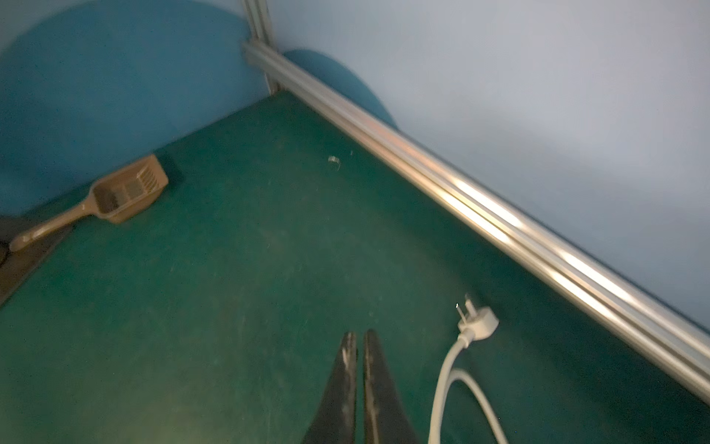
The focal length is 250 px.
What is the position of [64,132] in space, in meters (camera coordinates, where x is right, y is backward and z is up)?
(-0.478, -0.403, 0.137)

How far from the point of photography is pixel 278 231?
0.370m

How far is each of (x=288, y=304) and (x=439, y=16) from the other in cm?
35.2

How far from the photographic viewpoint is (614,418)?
0.824ft

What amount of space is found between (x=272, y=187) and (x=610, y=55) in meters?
0.414

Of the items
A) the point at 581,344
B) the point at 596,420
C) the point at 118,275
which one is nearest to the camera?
the point at 596,420

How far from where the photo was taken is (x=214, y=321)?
0.304 m

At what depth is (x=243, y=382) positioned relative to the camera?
0.892 feet

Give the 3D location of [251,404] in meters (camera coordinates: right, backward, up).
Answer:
(-0.105, -0.262, -0.172)

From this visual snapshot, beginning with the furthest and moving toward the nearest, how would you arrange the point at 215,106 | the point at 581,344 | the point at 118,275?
the point at 215,106
the point at 118,275
the point at 581,344

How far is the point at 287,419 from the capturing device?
25.6cm

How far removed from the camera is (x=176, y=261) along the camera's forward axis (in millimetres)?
346

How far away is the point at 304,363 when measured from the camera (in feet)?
0.918

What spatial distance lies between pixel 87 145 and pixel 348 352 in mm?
601

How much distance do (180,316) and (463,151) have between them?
40.5 cm

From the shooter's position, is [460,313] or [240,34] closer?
[460,313]

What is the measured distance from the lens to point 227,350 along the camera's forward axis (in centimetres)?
28.7

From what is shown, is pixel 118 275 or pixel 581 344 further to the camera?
pixel 118 275

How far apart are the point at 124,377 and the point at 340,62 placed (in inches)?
18.79

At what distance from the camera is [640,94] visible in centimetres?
18.5

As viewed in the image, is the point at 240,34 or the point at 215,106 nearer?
the point at 240,34

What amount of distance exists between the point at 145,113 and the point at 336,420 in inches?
23.59

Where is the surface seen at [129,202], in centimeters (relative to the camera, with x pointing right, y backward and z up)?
(-34.7, -38.1, 2.9)
